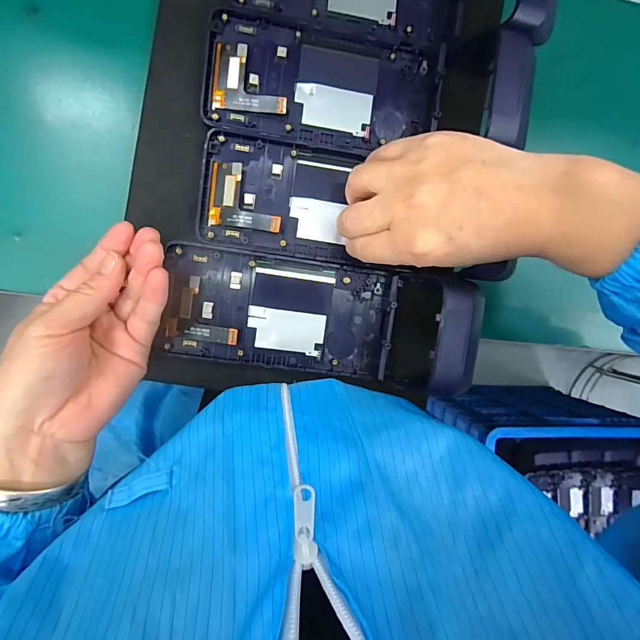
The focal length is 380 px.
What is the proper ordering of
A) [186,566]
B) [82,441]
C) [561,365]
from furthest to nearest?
[561,365], [82,441], [186,566]

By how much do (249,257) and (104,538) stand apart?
0.602 feet

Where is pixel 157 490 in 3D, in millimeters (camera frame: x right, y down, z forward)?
(-89, 94, 210)

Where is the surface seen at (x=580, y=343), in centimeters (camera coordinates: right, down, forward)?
(22.4, 2.0, 33.0)

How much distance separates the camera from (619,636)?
142 mm

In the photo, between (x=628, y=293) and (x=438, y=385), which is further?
(x=438, y=385)

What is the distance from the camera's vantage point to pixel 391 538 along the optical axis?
0.578 feet

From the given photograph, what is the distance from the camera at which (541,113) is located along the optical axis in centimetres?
51.7

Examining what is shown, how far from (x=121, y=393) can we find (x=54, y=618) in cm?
10.8

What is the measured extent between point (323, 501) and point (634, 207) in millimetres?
204

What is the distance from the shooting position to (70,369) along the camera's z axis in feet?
0.694

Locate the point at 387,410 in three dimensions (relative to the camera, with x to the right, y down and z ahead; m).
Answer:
(0.040, 0.054, 0.229)

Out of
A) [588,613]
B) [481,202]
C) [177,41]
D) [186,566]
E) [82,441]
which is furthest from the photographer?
[177,41]

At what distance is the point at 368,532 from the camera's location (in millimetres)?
178

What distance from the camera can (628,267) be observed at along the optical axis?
0.615 feet

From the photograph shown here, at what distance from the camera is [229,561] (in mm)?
172

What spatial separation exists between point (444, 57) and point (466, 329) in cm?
19.1

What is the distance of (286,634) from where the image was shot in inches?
5.47

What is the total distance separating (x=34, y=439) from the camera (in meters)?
0.203

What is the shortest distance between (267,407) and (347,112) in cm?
21.5

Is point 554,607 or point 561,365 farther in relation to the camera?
point 561,365

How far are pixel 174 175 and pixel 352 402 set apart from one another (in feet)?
0.662
